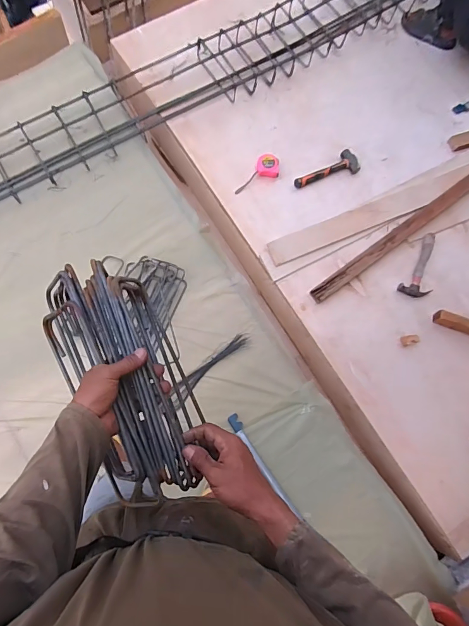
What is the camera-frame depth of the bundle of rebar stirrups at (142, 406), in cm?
55.4
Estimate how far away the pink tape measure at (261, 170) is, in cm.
164.8
